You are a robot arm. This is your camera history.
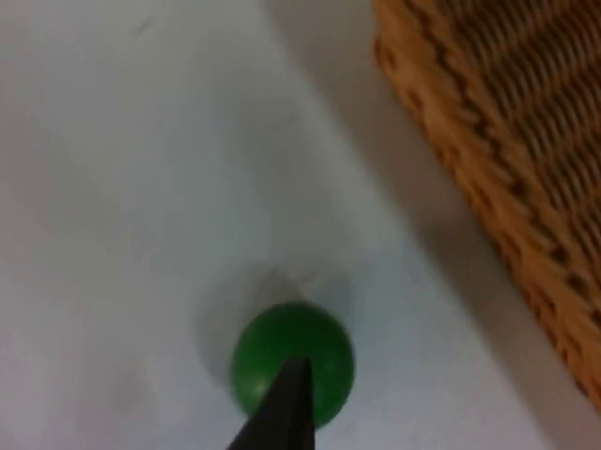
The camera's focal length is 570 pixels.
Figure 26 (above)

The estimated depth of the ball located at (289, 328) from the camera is 7.4 in.
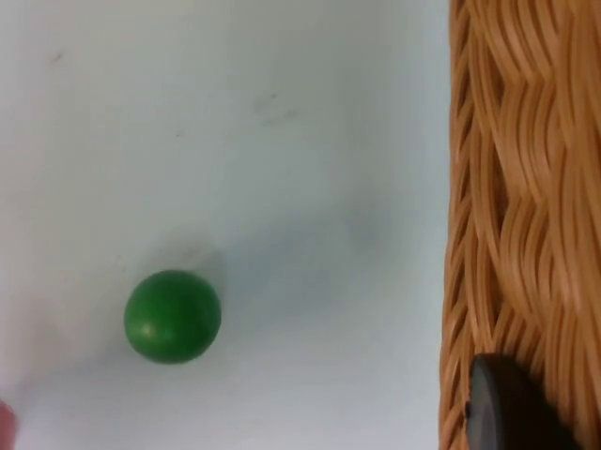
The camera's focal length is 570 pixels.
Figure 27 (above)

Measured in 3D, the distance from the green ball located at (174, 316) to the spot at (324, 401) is 4.6 in.
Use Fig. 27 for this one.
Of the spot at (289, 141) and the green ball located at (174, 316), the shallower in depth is the green ball located at (174, 316).
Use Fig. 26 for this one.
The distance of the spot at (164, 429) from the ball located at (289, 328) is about 2.6 in.
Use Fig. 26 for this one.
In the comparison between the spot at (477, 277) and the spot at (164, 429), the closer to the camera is the spot at (164, 429).
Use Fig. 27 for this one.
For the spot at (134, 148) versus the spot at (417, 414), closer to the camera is the spot at (134, 148).
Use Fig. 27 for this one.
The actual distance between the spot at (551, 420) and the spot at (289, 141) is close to 9.1 in.
